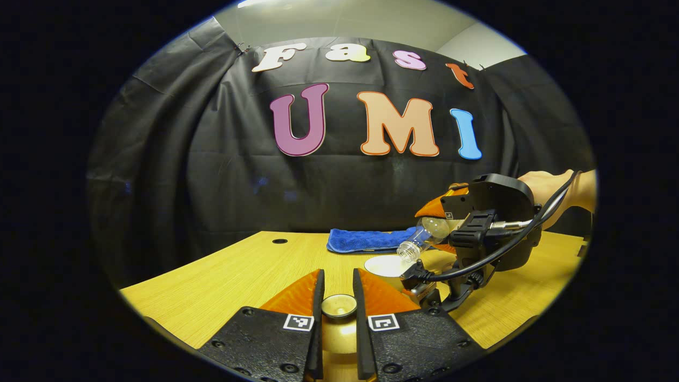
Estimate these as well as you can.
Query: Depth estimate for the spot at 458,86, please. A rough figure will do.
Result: approx. 62 cm
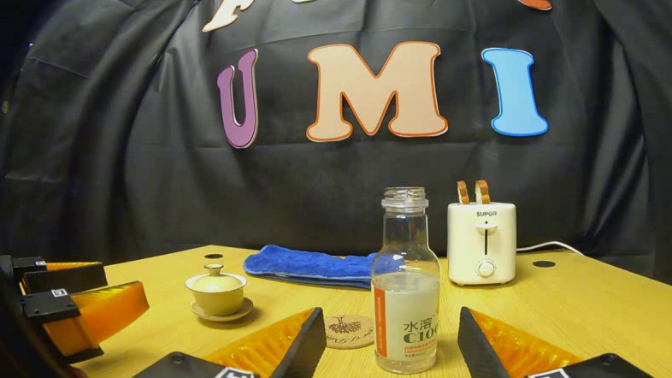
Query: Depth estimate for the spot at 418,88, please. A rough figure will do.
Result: approx. 59 cm
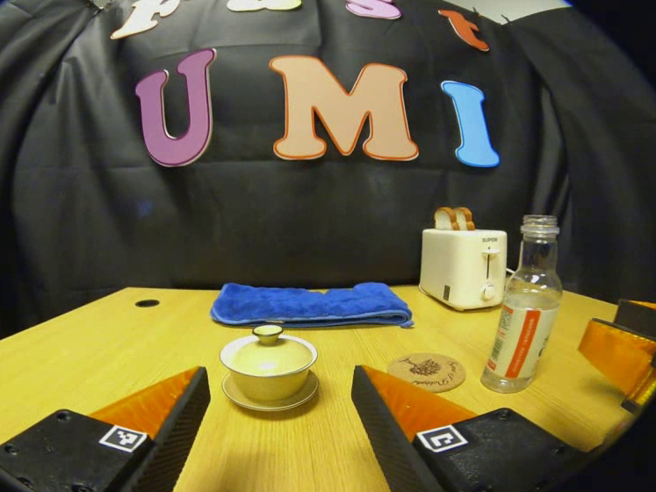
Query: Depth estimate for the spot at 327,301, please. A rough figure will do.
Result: approx. 49 cm
